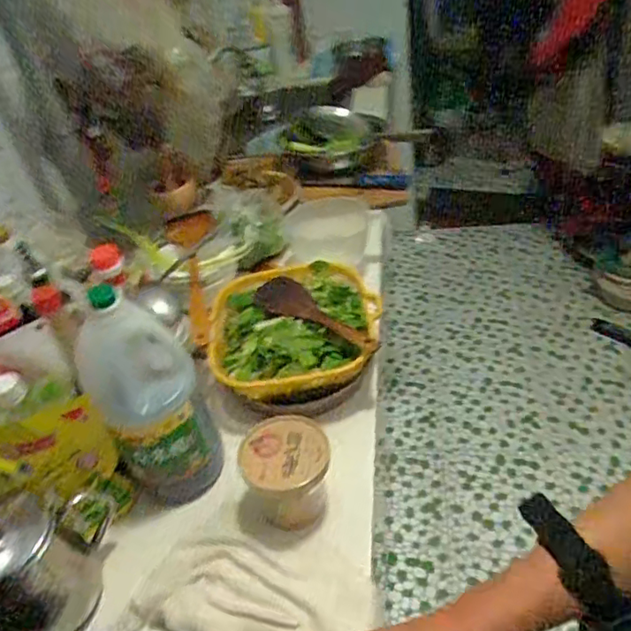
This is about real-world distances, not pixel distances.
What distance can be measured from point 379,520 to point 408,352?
734mm

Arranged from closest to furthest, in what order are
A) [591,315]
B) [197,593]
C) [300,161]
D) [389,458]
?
[197,593], [300,161], [389,458], [591,315]

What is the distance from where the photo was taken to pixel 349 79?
2.247 metres

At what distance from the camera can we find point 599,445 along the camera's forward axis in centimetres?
173.1

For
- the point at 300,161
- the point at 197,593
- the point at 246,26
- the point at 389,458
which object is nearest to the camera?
the point at 197,593

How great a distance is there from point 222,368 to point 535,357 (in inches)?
62.72

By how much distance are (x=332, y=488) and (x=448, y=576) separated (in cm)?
96.3

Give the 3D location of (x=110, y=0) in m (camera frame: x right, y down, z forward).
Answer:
(-0.352, -0.539, 0.975)

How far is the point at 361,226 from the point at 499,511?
945mm

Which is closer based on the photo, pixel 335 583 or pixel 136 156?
pixel 335 583

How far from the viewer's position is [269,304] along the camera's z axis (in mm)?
832

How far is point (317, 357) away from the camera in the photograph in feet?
2.526

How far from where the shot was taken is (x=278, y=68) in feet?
7.319

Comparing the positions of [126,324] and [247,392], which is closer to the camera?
[126,324]

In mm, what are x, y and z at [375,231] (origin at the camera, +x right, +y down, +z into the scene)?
(121, -169, 1155)

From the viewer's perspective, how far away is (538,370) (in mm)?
2019

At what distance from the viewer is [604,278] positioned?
2.301m

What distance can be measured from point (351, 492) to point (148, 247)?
2.014 feet

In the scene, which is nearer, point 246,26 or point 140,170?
point 140,170

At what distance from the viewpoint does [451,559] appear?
1.498 meters

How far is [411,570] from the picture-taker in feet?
4.873

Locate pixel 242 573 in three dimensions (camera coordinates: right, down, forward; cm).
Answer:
(-8.1, 28.8, 63.6)

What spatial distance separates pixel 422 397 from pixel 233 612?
1.443 m
